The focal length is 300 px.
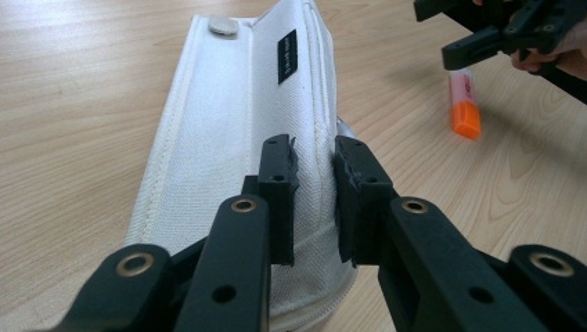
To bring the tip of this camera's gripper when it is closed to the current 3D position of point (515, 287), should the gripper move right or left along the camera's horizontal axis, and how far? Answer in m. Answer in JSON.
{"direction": "right", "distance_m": 0.034}

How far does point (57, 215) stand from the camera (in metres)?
0.152

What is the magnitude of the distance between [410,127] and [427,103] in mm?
57

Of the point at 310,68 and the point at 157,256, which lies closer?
the point at 157,256

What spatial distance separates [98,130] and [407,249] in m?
0.196

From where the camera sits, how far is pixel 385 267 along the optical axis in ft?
0.262

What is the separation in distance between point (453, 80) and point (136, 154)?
0.339 meters

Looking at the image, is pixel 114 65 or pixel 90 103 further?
pixel 114 65

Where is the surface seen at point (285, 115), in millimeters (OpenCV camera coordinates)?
(-4, -25, 150)

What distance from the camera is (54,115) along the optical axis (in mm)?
186

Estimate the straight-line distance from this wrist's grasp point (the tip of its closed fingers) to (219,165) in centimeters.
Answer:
9.2

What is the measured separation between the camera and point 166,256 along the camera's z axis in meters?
0.060

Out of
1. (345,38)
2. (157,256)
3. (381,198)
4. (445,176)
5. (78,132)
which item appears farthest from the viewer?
(345,38)

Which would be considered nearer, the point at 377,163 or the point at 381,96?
the point at 377,163

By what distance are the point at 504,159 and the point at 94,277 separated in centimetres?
34.3

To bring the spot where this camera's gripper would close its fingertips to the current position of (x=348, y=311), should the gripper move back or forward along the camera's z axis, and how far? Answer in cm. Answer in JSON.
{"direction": "forward", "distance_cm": 5.1}

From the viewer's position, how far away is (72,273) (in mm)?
139

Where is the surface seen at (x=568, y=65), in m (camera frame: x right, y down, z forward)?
(0.257, -0.095, 0.280)

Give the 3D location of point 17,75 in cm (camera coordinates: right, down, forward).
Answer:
(-18.2, -6.0, 19.6)

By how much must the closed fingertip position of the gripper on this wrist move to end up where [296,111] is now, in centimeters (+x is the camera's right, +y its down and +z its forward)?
(-0.8, -2.7, 2.7)

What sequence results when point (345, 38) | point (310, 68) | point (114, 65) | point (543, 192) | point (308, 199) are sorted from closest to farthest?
point (308, 199), point (310, 68), point (114, 65), point (543, 192), point (345, 38)

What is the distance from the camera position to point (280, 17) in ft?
0.684

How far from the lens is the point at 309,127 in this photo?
12.7 cm

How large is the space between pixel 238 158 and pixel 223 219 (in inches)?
4.76

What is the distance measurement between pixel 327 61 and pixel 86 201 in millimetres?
150

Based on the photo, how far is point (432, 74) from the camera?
14.26 inches

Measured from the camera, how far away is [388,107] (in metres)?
0.292
